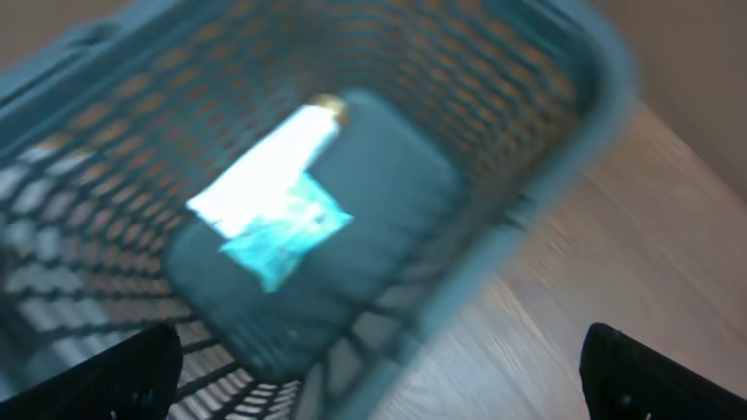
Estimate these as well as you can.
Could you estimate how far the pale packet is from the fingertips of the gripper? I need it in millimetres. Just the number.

386

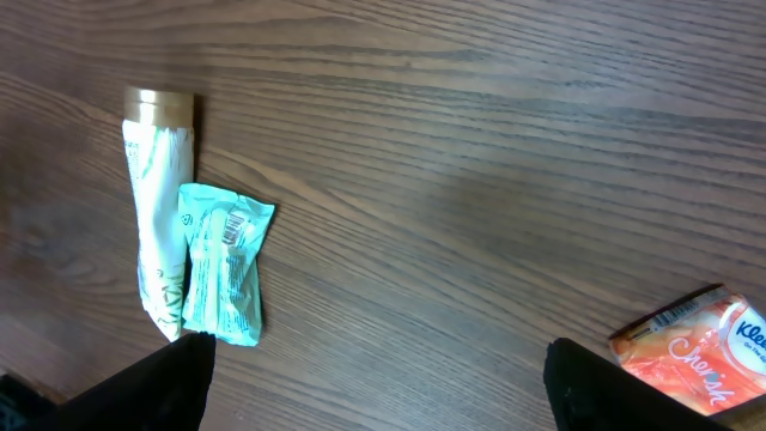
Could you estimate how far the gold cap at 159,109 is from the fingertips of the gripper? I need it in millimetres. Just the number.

271

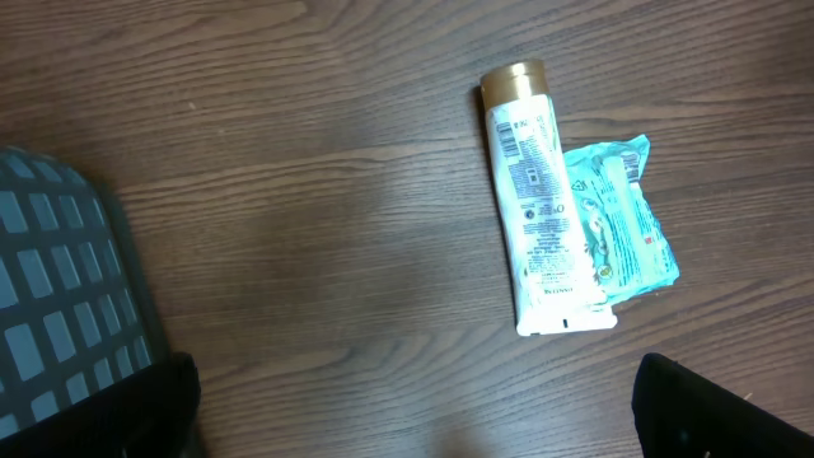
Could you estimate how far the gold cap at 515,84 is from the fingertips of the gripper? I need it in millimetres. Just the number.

253

